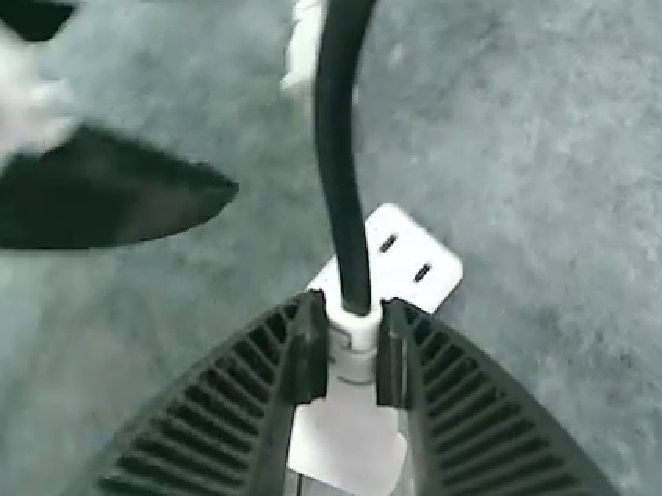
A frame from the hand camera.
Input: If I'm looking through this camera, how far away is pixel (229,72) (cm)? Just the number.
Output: 22
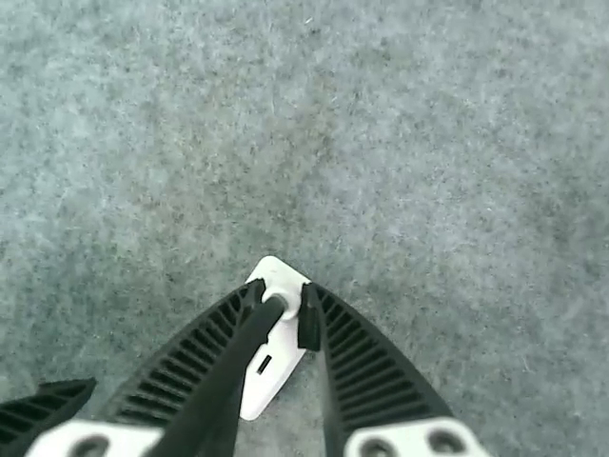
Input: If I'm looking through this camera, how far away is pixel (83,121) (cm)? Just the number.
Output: 18
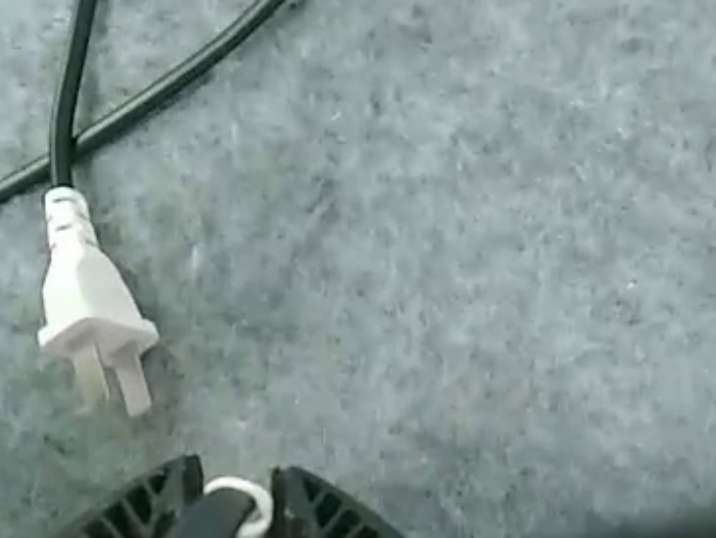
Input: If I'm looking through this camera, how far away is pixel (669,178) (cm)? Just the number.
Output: 20
